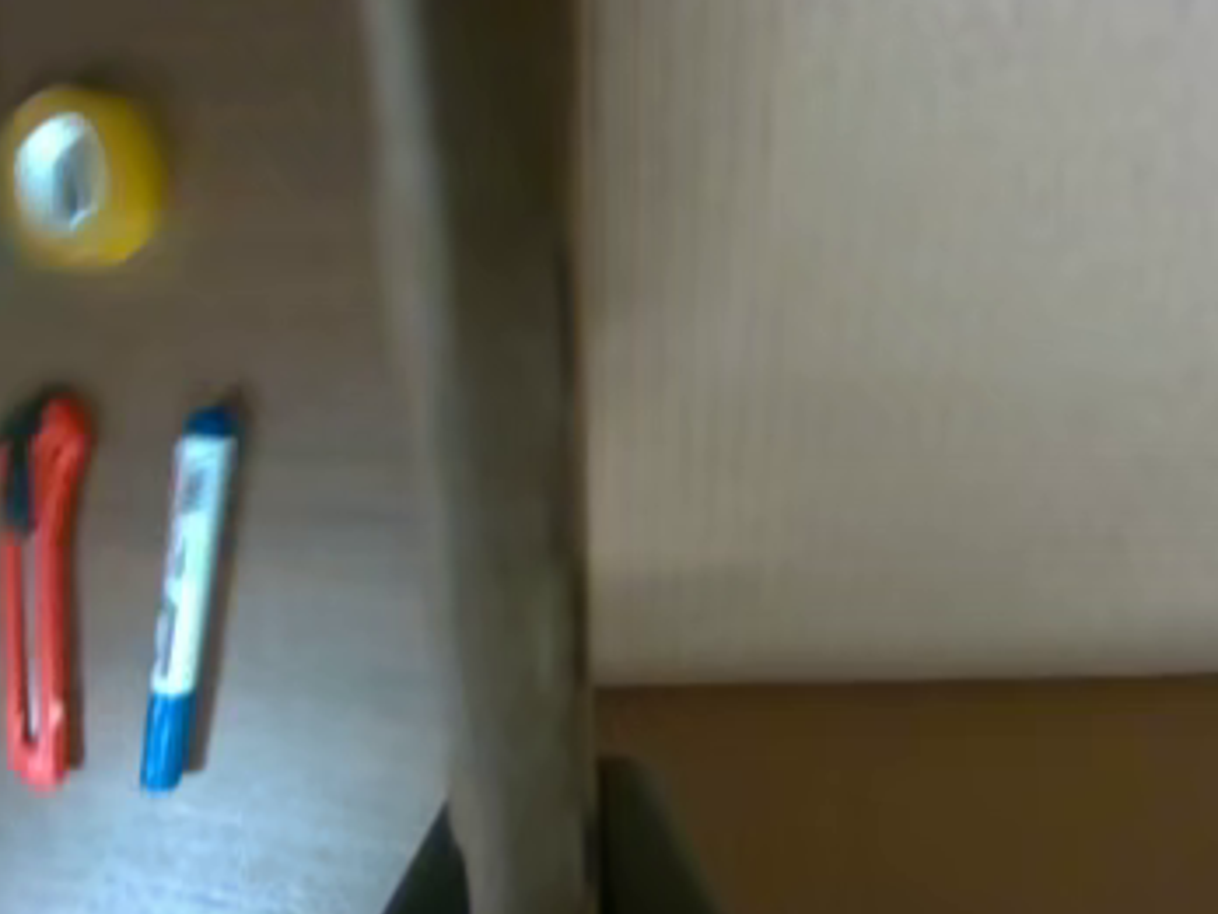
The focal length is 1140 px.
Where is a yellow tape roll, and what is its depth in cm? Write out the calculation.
Position in the image: (78, 148)
Edge pixels: (78, 89), (78, 267)
Size in pixels = 267 - 89 = 178 px
Actual size ≈ 6.0 cm
Distance = focal length × actual size / size in pixels = 1140 × 6.0 / 178 = 38.4 cm
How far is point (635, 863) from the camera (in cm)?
7.2
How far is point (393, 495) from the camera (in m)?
0.372
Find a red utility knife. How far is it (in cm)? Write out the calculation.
Position in the image: (40, 449)
Edge pixels: (21, 774), (45, 393)
Size in pixels = √((45 - 21)² + (774 - 393)²) = 382 px
Actual size ≈ 14.5 cm
Distance = focal length × actual size / size in pixels = 1140 × 14.5 / 382 = 43.3 cm
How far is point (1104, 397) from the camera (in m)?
0.160
